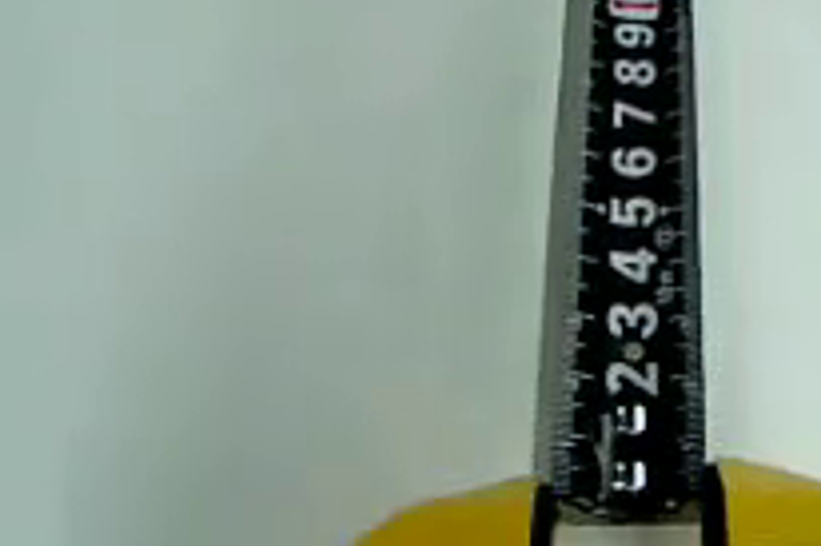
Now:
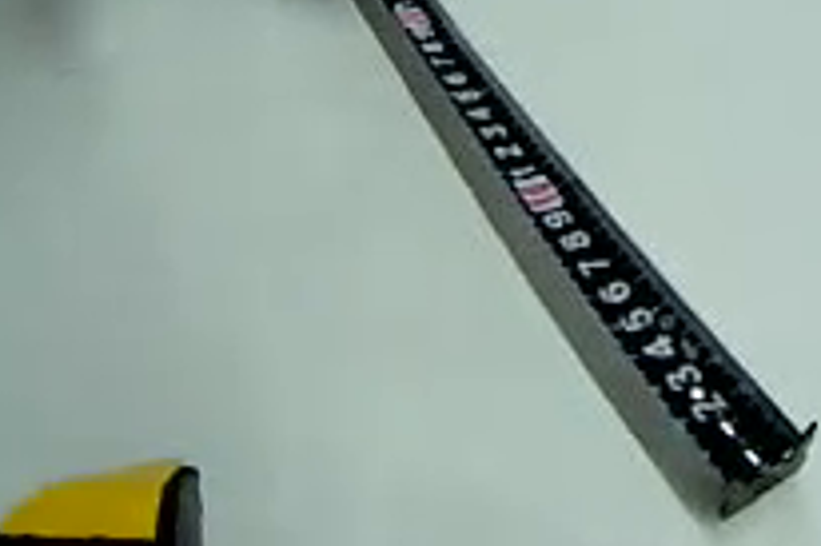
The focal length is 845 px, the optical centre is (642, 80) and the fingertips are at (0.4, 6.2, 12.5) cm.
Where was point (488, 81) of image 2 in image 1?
out of view
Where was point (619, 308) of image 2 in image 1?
[623, 186]
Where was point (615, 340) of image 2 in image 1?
[583, 226]
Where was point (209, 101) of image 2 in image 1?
out of view
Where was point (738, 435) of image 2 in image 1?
[639, 438]
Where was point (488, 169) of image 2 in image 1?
out of view
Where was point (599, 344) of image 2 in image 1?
[567, 217]
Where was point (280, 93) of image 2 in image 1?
out of view
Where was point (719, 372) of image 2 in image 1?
[675, 340]
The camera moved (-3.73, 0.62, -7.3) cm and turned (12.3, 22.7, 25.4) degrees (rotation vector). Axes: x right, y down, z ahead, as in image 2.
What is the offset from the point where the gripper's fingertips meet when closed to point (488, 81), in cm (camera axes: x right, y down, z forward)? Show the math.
In image 1: out of view, so can't triangulate
Estimated depth ≈ 27.0 cm
Right of the camera = (x - centre x) × depth / focal length = (488 - 642) × 27.0 / 845 = -4.9 cm
Down from the camera = (y - centre y) × depth / focal length = (81 - 80) × 27.0 / 845 = 0.0 cm
From the fingertips = (right, down, depth) - fingertips = (-4.9, 0.0, 27.0) - (0.4, 6.2, 12.5) = (-5.3, -6.2, 14.5) cm
Between the fingers? no
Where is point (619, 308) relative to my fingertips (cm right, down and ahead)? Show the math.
In image 1: (623, 186)
Lens distortion: small
Without the rotation = (623, 186) rotated by (-12.3, -22.7, -25.4) degrees = (367, 470)
Parallax in x = 367 - 619 = -252 px
Pixels from centre = 367 - 642 = -275 px
Depth = (focal length × move right - pixels from centre × move ahead) / parallax = (845 × (-3.73) - (-275) × (-7.3)) / (-252) = (-3151.85 - 2007.5) / (-252) = -5159.35 / (-252) = 20.5 cm
Right of the camera ≈ -0.6 cm
Down from the camera ≈ 5.7 cm
From the fingertips = (right, down, depth) - fingertips = (-0.6, 5.7, 20.5) - (0.4, 6.2, 12.5) = (-1.0, -0.5, 8.0) cm
Between the fingers? no
